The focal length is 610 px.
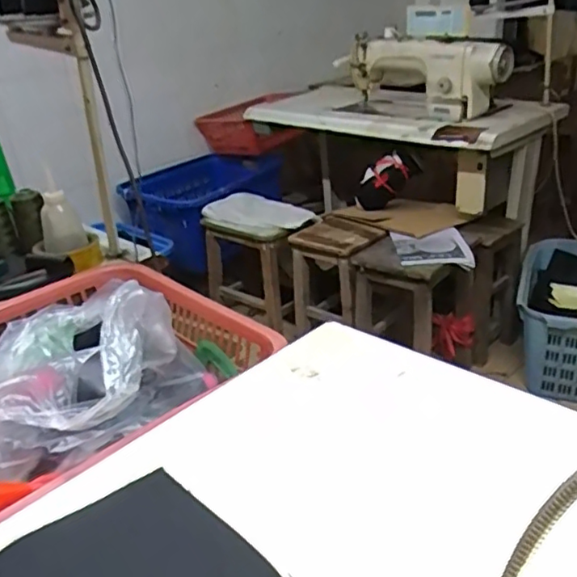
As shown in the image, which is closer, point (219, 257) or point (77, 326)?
point (77, 326)

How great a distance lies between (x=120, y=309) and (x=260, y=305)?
4.904ft

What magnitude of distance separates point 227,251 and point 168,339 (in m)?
1.480

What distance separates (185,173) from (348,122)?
2.952 ft

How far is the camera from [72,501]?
0.498 meters

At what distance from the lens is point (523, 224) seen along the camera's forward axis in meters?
1.773

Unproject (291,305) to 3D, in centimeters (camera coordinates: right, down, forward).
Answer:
(0.9, 5.6, 196.9)

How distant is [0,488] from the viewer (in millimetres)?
502

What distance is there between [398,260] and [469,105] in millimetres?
485

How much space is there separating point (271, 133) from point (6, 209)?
1.337 meters

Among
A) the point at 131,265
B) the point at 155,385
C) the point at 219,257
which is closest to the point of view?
the point at 155,385

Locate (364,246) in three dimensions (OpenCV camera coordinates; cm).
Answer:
(21.4, -11.6, 169.7)

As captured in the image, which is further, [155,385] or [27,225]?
[27,225]

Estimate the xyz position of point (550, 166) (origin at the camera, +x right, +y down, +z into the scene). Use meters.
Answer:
(0.801, -0.374, 1.852)

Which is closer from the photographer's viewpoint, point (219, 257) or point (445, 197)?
point (445, 197)

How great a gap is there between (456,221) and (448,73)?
0.418 m

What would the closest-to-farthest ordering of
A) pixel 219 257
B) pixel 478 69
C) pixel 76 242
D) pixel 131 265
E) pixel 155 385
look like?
1. pixel 155 385
2. pixel 131 265
3. pixel 76 242
4. pixel 478 69
5. pixel 219 257

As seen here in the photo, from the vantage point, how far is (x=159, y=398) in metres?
0.697

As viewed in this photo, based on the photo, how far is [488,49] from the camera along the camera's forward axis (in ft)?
5.098

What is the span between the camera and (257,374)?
609 mm

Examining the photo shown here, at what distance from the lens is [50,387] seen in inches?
21.18

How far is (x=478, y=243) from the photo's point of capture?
5.457 ft

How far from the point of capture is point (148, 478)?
19.12 inches
